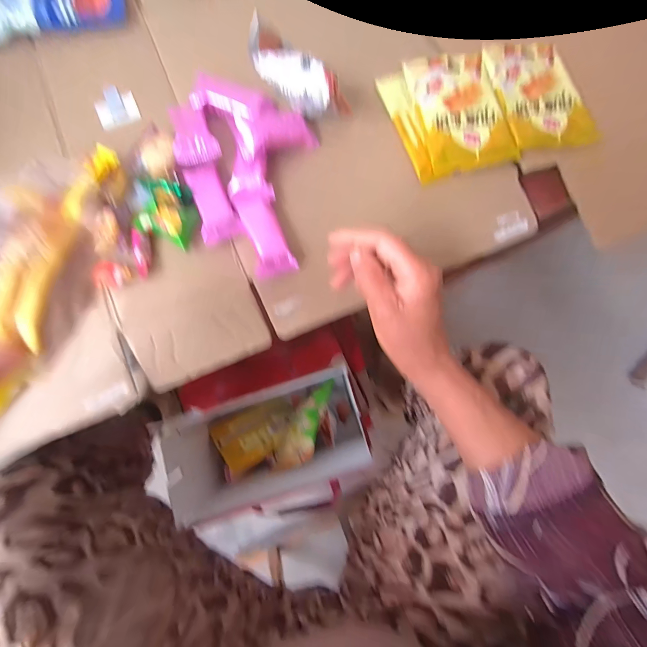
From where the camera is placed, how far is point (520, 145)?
0.369 m

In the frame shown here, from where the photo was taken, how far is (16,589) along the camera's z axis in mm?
264

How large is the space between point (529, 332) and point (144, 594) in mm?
1061

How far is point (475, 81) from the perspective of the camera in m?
0.377

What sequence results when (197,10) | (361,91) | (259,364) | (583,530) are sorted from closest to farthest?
(583,530) < (361,91) < (197,10) < (259,364)

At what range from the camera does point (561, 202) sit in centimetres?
38.0

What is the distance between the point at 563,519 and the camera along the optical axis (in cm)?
22.8

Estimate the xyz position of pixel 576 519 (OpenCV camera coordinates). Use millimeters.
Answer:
(182, 141, 227)

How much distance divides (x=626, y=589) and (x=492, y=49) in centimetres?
54.9

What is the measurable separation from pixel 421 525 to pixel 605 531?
163mm

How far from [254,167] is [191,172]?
6.8 centimetres

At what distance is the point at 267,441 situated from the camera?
54.6 cm

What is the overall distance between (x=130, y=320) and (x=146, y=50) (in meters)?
0.353

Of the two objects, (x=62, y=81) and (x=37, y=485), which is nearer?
(x=37, y=485)

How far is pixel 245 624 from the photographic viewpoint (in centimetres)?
35.6

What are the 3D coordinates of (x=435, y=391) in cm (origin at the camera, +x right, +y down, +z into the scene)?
(8.9, 5.4, 25.2)

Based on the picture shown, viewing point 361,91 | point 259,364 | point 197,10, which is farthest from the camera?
point 259,364

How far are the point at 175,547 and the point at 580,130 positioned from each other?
0.686 metres

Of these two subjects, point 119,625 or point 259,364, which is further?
point 259,364

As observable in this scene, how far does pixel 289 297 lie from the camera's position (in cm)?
34.1

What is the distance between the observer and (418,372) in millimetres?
254

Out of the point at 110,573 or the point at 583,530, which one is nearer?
the point at 583,530

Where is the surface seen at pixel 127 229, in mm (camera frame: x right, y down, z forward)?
(-207, -99, 334)
